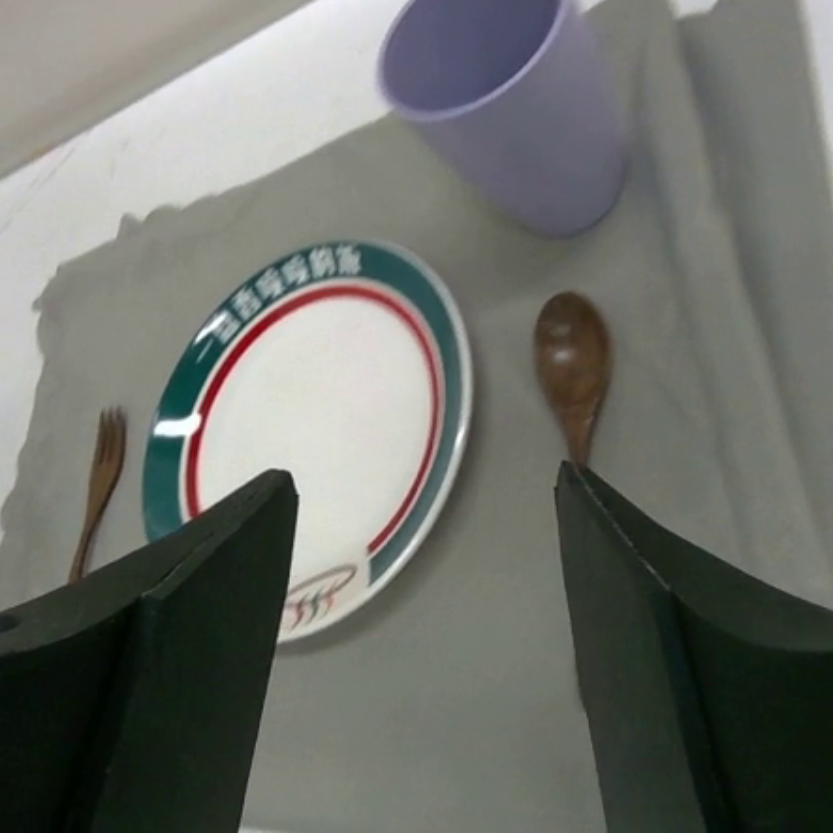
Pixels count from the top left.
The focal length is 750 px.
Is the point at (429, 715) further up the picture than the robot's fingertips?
no
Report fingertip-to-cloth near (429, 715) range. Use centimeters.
approximately 18.2 cm
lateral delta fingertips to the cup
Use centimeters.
2.4 cm right
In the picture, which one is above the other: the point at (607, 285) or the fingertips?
the point at (607, 285)
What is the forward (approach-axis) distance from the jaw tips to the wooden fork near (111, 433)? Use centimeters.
approximately 19.3 cm
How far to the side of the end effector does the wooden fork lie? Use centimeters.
20.4 cm left
